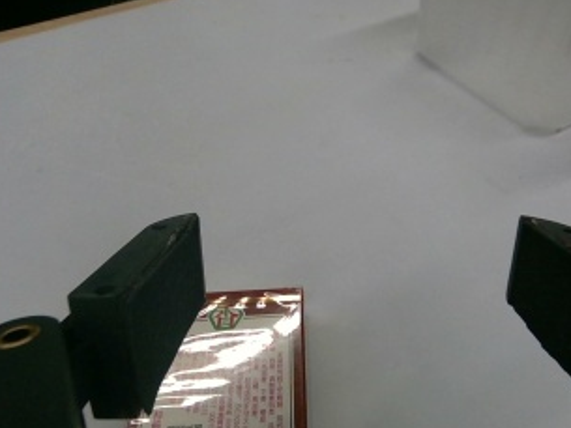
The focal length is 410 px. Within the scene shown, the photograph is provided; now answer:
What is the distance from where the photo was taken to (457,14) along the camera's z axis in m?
0.25

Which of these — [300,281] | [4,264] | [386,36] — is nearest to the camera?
[300,281]

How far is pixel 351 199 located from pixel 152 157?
0.12 metres

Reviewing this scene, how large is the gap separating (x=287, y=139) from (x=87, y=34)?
0.23 metres

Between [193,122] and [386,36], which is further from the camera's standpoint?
[386,36]

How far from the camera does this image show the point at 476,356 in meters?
0.16

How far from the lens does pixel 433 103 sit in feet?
0.88

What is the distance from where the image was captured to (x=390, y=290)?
185 millimetres

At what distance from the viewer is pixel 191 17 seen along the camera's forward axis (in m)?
0.36

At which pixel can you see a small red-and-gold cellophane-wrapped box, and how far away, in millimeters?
[231, 365], 145 millimeters

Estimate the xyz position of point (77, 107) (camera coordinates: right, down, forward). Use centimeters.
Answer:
(-14.3, -7.4, 29.1)

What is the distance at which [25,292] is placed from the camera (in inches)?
7.89

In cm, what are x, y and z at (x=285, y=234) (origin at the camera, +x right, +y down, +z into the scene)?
(0.0, 1.1, 20.9)

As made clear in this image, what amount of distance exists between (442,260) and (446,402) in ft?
0.22

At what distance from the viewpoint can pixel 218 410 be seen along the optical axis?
0.444 feet

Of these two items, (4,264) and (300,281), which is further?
(4,264)

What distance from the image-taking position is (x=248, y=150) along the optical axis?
250 mm
